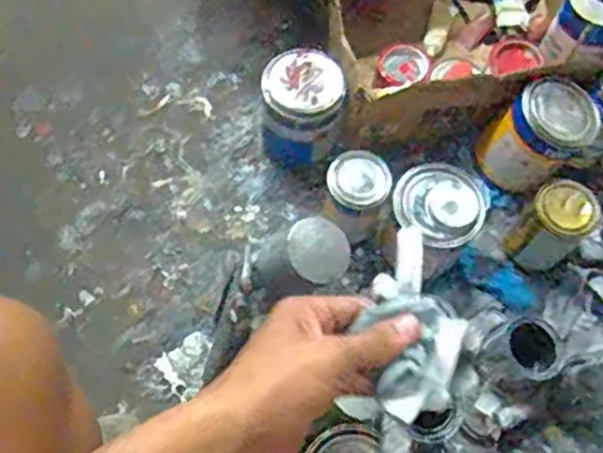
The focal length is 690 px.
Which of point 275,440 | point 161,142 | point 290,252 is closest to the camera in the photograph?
point 275,440

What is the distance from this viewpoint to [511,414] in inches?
31.40

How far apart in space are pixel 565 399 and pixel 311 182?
1.328 feet

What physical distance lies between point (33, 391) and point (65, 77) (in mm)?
752

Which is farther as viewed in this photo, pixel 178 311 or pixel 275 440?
pixel 178 311

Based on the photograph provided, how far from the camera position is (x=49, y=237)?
88.5 centimetres

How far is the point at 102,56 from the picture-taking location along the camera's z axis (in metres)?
1.047

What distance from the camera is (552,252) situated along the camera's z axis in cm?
89.4

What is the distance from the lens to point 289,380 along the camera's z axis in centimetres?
37.4

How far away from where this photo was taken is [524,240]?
902mm

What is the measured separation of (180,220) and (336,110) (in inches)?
9.75

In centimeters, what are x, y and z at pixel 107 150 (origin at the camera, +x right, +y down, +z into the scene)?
(-26.8, -10.5, 94.1)

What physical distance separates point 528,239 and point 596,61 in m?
0.232

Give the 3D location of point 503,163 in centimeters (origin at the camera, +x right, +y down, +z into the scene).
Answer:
(26.1, -8.2, 90.3)

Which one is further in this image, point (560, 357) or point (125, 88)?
point (125, 88)

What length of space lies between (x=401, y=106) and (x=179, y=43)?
34.8cm

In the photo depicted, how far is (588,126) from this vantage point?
2.847 ft

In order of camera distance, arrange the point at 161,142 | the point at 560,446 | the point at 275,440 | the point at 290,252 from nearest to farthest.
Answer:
the point at 275,440
the point at 290,252
the point at 560,446
the point at 161,142

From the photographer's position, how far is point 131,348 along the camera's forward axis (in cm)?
84.3

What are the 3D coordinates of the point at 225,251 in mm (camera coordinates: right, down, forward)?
(-99, 32, 894)

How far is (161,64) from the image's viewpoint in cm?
100.6

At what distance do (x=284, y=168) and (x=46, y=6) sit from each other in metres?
0.476
